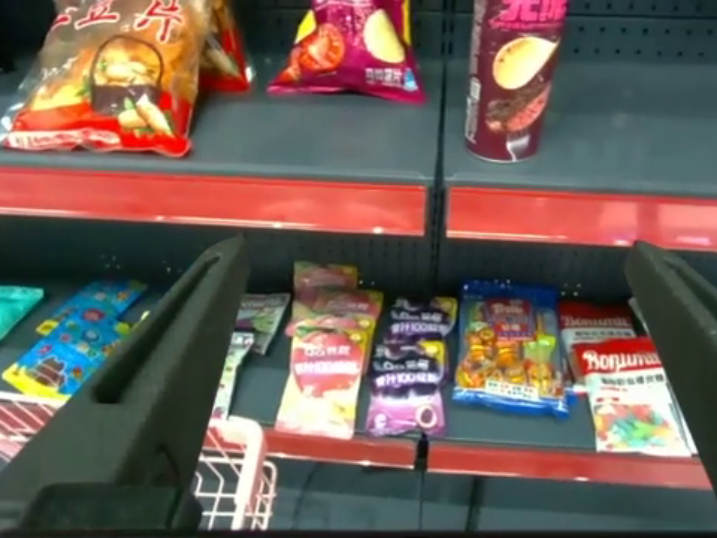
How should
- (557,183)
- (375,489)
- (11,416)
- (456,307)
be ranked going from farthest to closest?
(375,489), (456,307), (11,416), (557,183)

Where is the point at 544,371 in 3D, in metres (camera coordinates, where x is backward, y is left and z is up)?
(-0.675, -0.272, -0.149)

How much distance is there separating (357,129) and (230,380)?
1.428 feet

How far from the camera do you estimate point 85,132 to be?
44.9 cm

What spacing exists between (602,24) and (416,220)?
1.252 ft

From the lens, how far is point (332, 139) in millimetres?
441

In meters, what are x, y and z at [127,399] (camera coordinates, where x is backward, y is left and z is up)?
(-0.081, 0.036, -0.021)

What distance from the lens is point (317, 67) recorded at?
50.4cm

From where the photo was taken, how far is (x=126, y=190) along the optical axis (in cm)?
42.9

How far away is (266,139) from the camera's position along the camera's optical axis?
44.8 centimetres

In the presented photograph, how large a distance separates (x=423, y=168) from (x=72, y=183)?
0.299 meters

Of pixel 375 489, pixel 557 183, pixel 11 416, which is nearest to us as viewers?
pixel 557 183

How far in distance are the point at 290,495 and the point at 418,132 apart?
82.5 cm

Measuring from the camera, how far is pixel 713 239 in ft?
1.144

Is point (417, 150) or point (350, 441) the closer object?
point (417, 150)

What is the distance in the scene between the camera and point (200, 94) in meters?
0.538

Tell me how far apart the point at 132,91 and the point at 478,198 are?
30.8 centimetres

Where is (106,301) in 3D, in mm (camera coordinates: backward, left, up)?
(-874, 426, -56)

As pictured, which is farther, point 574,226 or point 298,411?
point 298,411

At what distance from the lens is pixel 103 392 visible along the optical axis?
0.270 feet

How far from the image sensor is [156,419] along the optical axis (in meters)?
0.079

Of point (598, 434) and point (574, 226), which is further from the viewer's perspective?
point (598, 434)

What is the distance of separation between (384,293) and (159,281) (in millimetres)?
411
